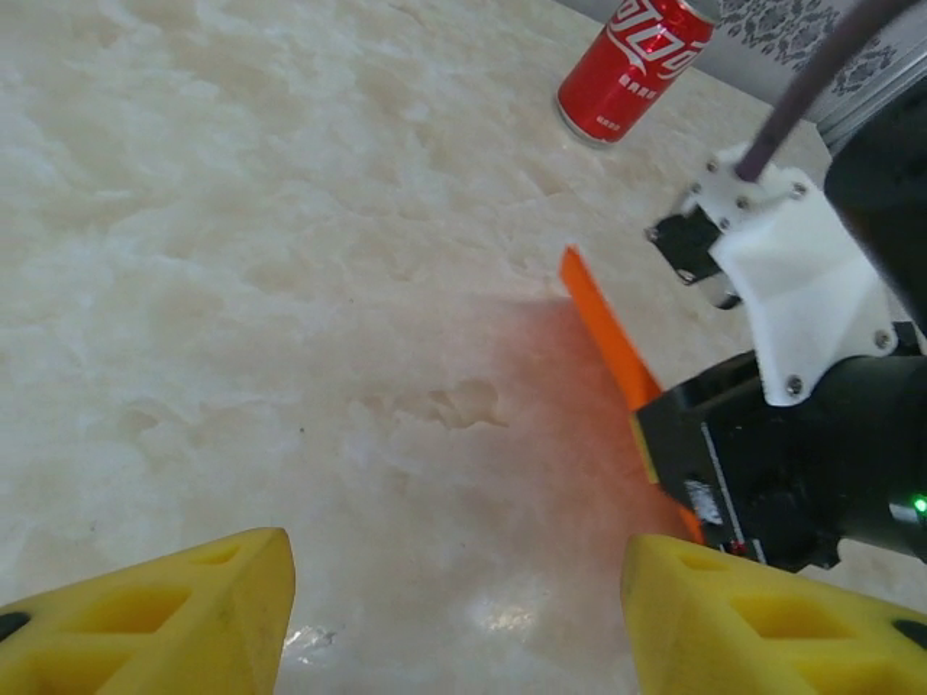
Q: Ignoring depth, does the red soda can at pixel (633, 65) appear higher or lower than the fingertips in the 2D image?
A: Higher
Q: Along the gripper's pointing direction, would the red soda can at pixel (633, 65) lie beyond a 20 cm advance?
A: Yes
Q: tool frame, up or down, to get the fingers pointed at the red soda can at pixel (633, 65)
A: Up
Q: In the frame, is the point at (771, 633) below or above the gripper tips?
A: Below
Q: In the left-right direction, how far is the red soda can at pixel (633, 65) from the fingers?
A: Right 4.8 in
